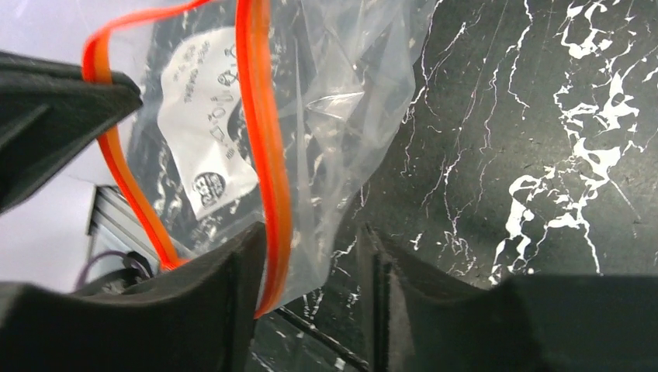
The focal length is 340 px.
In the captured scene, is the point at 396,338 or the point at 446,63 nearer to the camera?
the point at 396,338

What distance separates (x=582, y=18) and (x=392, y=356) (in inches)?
11.40

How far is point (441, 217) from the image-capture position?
293 millimetres

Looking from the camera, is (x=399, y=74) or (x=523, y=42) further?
(x=399, y=74)

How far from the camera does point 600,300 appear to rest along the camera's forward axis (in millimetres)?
33

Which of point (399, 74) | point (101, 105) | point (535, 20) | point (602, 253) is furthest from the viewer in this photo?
point (399, 74)

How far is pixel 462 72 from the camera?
28.8cm

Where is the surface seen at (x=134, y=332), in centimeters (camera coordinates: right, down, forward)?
(-2.9, 2.1, 4.9)

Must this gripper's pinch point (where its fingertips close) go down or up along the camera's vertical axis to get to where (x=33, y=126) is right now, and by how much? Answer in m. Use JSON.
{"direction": "up", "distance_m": 0.044}

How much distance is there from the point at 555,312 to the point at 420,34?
322 mm

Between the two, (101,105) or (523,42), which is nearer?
(101,105)

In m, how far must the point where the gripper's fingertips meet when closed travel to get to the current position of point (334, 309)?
0.224

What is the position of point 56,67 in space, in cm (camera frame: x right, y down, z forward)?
(-12.1, -5.4, 14.7)

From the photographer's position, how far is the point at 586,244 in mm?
240

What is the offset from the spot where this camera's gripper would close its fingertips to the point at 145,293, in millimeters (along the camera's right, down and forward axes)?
(-30, 5, -79)

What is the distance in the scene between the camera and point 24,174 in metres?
0.153

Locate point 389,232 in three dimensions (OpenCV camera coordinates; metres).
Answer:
(0.056, 0.041, 0.318)

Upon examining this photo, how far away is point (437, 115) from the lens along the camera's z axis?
0.298 m

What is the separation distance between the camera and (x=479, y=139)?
0.916 ft

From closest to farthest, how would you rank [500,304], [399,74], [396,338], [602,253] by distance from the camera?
[500,304]
[396,338]
[602,253]
[399,74]

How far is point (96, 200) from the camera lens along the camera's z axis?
0.613m

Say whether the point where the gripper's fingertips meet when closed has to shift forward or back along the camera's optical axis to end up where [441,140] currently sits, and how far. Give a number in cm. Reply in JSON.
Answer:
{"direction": "forward", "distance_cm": 14.6}

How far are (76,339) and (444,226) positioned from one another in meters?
0.284

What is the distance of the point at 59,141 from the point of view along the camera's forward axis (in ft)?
0.506

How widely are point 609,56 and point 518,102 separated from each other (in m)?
0.062

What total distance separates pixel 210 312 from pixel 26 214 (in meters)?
0.632

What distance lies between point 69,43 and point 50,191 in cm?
23.4
